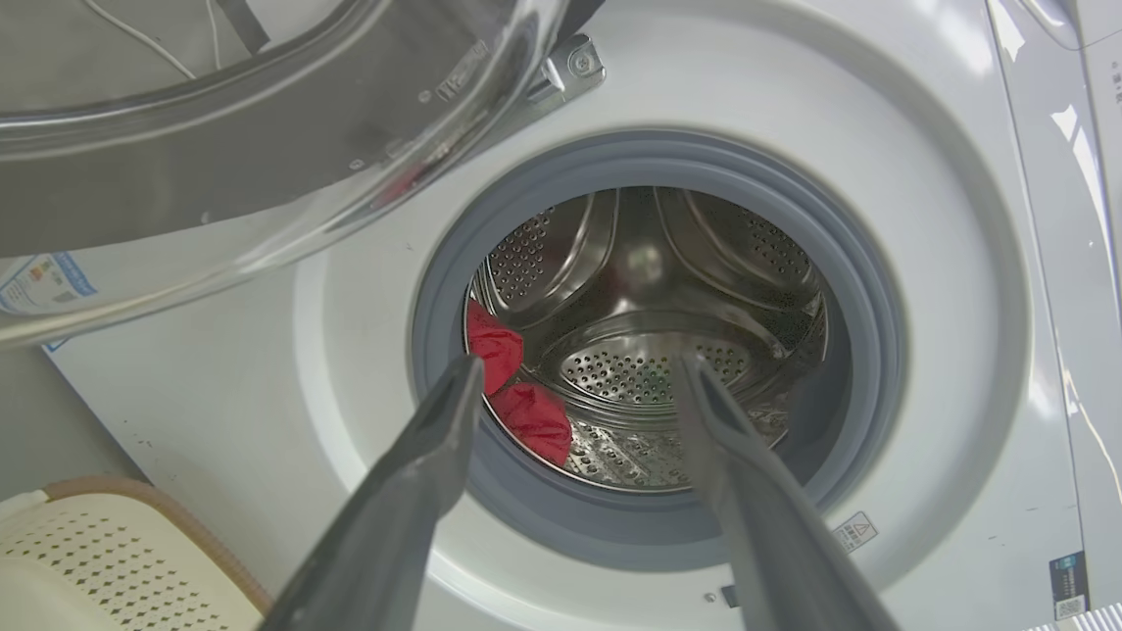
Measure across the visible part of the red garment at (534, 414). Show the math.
Physical span ≈ 9.7 cm
Edge pixels: (505, 388), (569, 446)
Apparent span = sqrt((569 - 505)^2 + (446 - 388)^2) = 86 px
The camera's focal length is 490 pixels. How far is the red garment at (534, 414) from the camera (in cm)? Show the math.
Distance = focal length * physical span / apparent span = 490 * 9.7 / 86 = 55.3 cm
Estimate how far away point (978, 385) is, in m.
0.309
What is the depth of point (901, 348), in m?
0.314
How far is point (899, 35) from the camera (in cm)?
23.9
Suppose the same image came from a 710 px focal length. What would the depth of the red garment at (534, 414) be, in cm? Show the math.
Distance = focal length * physical span / apparent span = 710 * 9.7 / 86 = 80.1 cm
